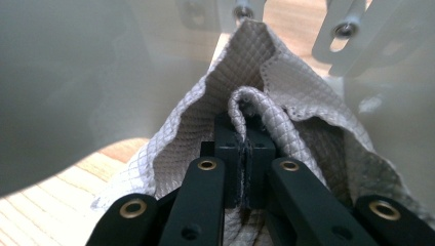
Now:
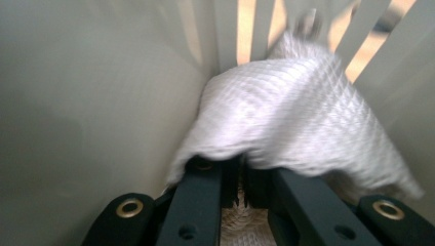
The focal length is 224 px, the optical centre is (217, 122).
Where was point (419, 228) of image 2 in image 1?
on the gripper
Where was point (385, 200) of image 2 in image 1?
on the gripper
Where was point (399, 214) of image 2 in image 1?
on the gripper
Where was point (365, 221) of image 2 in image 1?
on the gripper
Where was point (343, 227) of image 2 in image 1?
on the gripper
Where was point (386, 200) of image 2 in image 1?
on the gripper
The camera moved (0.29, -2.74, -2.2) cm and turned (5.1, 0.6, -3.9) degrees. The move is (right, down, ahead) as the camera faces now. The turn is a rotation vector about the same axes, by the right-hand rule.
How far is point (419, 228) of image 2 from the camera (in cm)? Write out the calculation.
Match in image 1: it moves with the camera, so can't triangulate
Depth ~ 5.1 cm
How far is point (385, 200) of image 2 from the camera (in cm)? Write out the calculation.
Match in image 1: it moves with the camera, so can't triangulate
Depth ~ 6.0 cm
